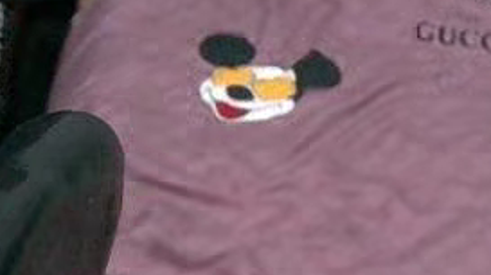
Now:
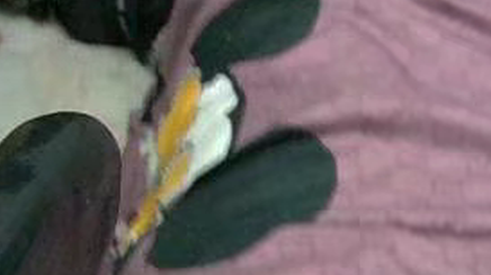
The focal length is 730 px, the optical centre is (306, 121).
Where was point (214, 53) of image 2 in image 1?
out of view
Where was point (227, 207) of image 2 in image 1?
out of view
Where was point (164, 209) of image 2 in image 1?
out of view
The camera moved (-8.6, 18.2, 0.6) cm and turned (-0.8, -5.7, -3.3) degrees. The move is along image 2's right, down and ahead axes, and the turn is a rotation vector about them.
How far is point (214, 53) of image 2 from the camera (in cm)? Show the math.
Same point in image 1: out of view, so can't triangulate
Depth by eye: about 47.7 cm
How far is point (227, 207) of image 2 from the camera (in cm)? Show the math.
Same point in image 1: out of view, so can't triangulate
Depth by eye: about 34.9 cm
